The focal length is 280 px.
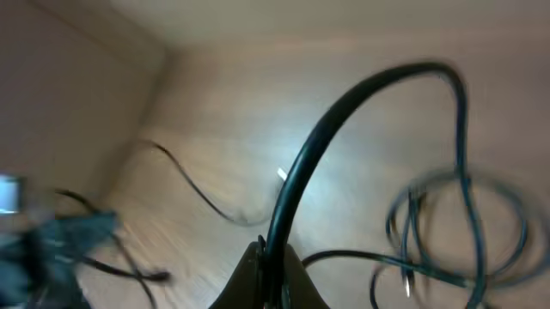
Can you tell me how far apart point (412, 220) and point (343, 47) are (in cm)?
32.8

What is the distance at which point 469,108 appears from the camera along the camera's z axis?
0.36m

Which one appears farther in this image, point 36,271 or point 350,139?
point 350,139

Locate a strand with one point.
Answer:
(309, 163)

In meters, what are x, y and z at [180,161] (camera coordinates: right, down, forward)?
(-0.231, 0.020, 0.705)

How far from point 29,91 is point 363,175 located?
0.84 m

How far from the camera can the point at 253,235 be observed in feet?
1.65

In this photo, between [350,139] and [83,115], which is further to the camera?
[83,115]

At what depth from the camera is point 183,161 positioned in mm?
700

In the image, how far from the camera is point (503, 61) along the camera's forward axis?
35.7 cm

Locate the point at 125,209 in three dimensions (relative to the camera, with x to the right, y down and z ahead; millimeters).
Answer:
(-421, 160, 792)

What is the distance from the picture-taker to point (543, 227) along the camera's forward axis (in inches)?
11.40

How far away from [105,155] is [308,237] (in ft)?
2.39

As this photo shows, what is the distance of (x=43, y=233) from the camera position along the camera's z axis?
28.4cm

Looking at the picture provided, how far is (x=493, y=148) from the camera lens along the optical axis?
0.34m

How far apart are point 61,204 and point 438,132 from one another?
962 mm

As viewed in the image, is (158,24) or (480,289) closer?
(480,289)

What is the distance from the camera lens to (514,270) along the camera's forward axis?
29.2cm
